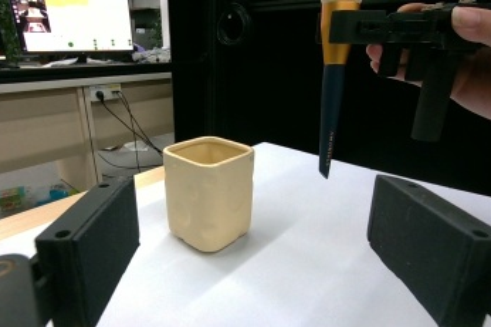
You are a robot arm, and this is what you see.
Toward the wall socket: must the cream square cup shift left or right in the frame?

left

To end up at the wall socket, does the cream square cup have to move farther from the camera or closer to it?

farther

Is the cream square cup narrow enough to go between the gripper's fingers at their full opening of 15 centimetres? (Y/N)

Y

The cream square cup doesn't move. Which direction in the frame, up or down, does the wall socket have to travel to reach it?

down

